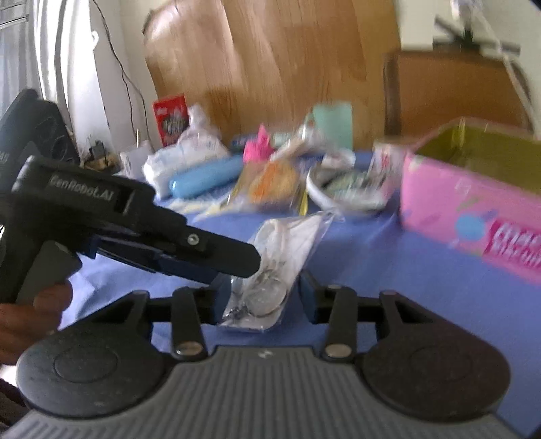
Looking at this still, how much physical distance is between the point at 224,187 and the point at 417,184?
0.929ft

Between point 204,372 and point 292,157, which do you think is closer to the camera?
point 204,372

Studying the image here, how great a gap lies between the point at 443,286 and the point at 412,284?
0.025 metres

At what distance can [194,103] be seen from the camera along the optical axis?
70.8cm

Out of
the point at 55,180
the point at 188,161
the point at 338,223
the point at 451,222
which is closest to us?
the point at 55,180

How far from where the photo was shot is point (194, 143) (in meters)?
0.438

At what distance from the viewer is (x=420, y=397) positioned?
3.5cm

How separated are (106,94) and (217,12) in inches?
19.63

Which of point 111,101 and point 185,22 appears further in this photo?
point 111,101

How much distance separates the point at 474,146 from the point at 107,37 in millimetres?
1176

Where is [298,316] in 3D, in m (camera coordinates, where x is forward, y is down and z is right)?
(0.138, 0.058, 0.020)

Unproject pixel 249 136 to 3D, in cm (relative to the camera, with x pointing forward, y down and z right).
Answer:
(63.5, -21.1, -3.7)

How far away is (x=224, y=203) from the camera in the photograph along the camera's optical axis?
335 mm

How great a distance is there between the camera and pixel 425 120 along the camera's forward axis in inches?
15.89

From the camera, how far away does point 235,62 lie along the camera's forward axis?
58.1 cm

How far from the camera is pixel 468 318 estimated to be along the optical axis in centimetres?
11.2

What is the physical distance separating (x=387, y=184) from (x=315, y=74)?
16.32 inches

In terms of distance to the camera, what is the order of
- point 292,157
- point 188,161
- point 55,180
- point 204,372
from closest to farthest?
point 204,372 < point 55,180 < point 292,157 < point 188,161

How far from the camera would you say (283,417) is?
0.036 metres

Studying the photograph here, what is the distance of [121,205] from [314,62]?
0.561 meters

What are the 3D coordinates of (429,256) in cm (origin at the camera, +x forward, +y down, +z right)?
(17.2, 3.2, 13.5)

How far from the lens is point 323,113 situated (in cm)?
45.3

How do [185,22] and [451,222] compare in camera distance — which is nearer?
[451,222]
